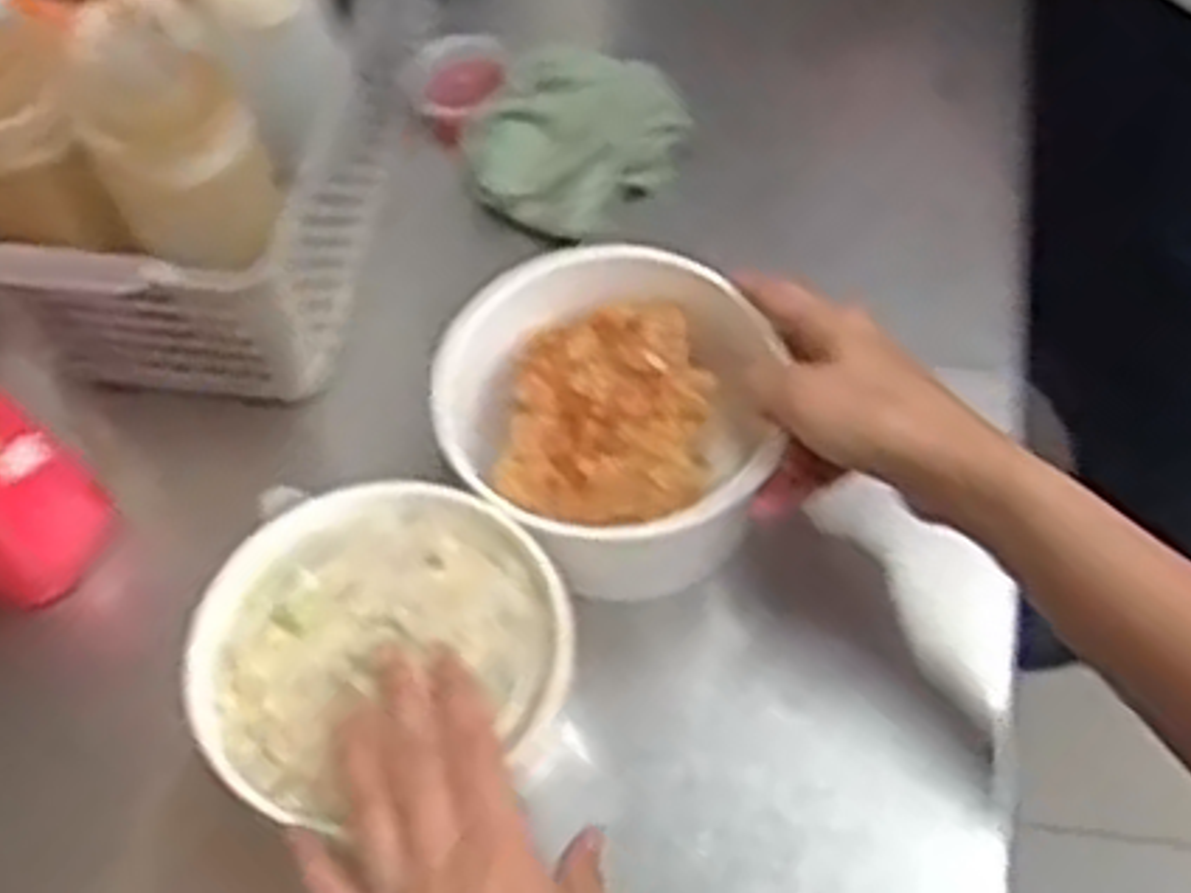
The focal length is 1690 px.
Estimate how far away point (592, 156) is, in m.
0.791
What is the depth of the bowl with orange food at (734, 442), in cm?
69.3
